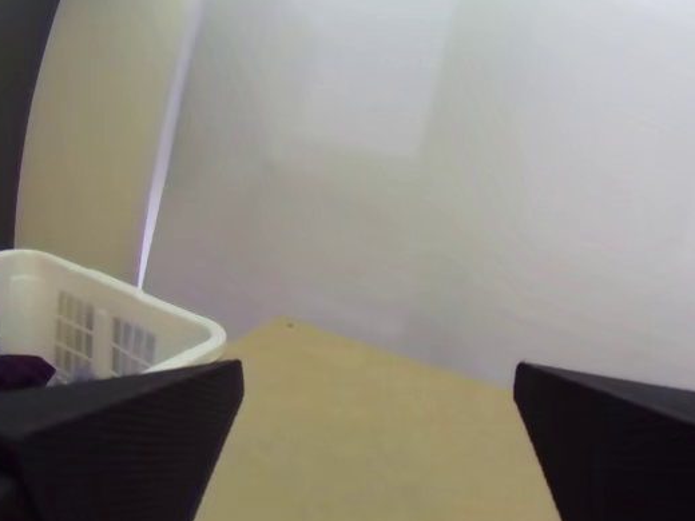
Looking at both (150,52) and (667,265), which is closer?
(667,265)

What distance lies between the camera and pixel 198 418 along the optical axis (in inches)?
3.31

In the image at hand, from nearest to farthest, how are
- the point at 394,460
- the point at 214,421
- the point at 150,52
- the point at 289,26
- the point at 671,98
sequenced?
the point at 214,421, the point at 394,460, the point at 671,98, the point at 289,26, the point at 150,52

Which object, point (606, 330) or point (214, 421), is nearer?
point (214, 421)

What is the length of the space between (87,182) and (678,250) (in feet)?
3.710

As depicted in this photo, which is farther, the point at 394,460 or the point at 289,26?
the point at 289,26

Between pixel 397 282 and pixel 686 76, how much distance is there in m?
0.552

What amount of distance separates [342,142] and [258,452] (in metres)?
0.474

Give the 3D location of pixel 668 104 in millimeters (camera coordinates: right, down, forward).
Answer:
(463, -227, 522)

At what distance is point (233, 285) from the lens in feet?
2.592

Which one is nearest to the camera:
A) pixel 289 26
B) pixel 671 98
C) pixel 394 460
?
pixel 394 460

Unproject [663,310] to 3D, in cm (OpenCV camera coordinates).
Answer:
(46.5, 7.6, 56.3)

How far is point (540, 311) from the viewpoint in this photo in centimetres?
62.8

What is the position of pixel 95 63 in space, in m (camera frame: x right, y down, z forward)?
(-0.576, -0.440, 0.862)

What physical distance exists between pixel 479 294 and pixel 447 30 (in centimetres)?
40.1

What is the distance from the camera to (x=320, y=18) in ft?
2.227

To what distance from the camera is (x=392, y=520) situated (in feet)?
1.093

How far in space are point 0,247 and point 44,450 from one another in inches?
53.74

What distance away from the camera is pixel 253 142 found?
74.4 centimetres

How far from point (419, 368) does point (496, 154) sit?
0.325 meters

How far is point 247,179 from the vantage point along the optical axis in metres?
0.755

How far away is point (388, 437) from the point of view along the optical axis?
0.455 meters

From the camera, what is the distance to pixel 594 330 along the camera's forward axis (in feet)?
1.981
